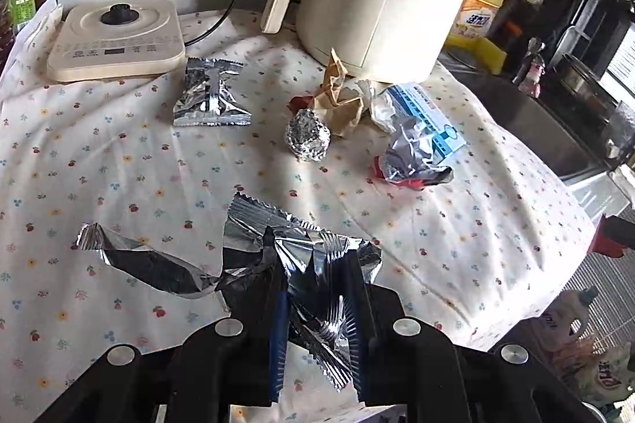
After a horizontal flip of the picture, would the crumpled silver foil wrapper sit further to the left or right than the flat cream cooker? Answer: left
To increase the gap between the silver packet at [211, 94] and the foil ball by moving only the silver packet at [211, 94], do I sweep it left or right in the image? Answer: left
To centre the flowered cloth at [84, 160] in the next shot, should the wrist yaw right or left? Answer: left
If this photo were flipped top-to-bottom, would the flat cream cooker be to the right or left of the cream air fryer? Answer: left
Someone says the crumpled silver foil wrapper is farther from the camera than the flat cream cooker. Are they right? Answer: no
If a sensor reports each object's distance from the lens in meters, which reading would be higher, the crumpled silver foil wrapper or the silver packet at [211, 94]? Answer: the silver packet
